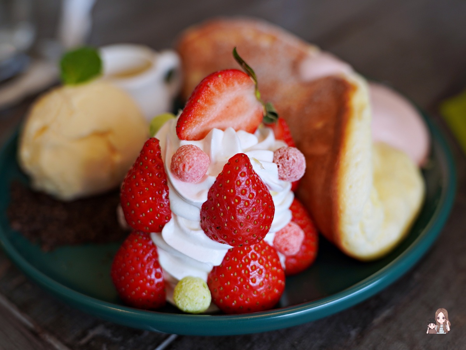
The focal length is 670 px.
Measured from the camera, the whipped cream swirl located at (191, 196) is 24.7 centimetres away.
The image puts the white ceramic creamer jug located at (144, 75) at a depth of 35.7 centimetres.
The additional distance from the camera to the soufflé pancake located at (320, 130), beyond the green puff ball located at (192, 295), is 4.6 centimetres.
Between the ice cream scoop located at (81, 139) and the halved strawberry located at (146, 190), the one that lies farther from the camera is the ice cream scoop.
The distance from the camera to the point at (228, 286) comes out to 25.2 centimetres.
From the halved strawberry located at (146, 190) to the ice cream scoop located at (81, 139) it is 8.3 centimetres.
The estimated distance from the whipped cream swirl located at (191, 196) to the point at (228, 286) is 3.7 centimetres.
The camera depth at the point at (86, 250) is 29.7 centimetres.
